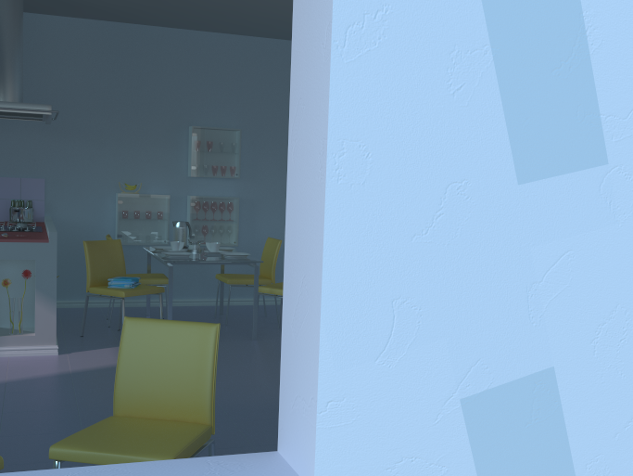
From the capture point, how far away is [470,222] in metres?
1.31

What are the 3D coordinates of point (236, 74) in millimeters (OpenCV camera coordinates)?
(-731, -1498, 7636)

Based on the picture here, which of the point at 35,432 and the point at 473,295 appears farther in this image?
the point at 35,432

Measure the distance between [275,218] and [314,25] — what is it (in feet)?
21.6

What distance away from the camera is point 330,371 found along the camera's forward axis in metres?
1.25

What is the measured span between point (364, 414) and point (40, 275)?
4459 mm

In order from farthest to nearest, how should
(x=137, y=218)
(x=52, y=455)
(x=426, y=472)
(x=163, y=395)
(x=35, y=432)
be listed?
(x=137, y=218) > (x=35, y=432) > (x=163, y=395) > (x=52, y=455) > (x=426, y=472)

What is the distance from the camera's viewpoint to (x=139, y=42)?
7338 mm

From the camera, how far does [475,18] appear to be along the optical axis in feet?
4.21

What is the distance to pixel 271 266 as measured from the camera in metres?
6.87

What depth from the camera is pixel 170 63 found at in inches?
293

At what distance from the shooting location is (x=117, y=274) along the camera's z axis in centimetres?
618

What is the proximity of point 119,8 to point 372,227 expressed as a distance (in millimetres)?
5956

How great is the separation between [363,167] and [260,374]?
12.9ft

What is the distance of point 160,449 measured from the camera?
243 centimetres

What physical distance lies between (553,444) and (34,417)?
10.5ft

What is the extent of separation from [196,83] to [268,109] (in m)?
0.71

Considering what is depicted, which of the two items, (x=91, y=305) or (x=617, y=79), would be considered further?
(x=91, y=305)

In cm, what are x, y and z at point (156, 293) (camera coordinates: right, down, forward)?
(-118, 41, 607)

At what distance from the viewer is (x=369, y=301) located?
49.7 inches

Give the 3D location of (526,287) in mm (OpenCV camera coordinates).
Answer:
(349, 82, 1351)

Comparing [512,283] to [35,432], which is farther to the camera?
[35,432]

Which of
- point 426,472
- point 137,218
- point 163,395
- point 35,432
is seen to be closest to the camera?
point 426,472
